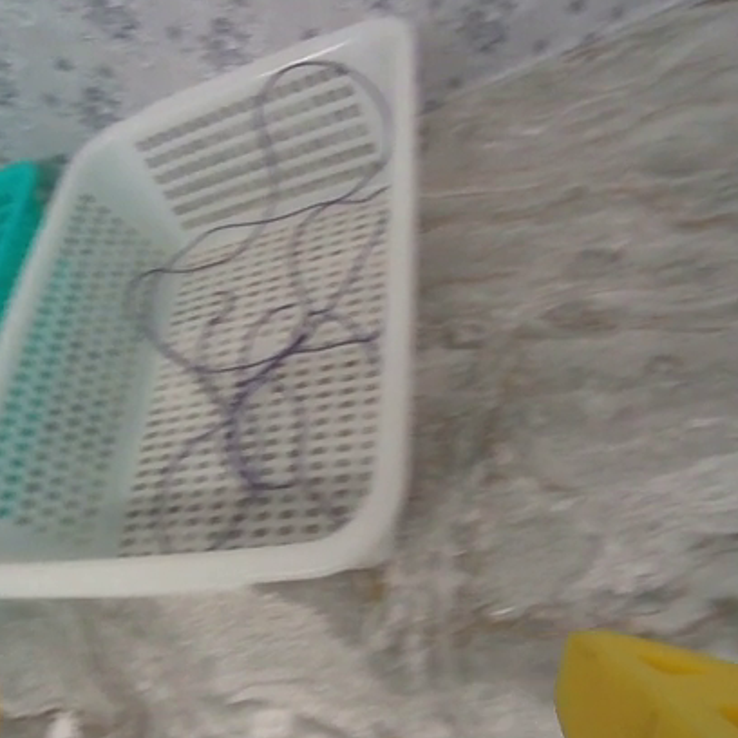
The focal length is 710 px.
can u tell if the white basket seen at column 113, row 471 is left or right of gripper
Left
how far ahead along the gripper direction is the white basket seen at column 113, row 471
Report lengths in cm.
33.6cm
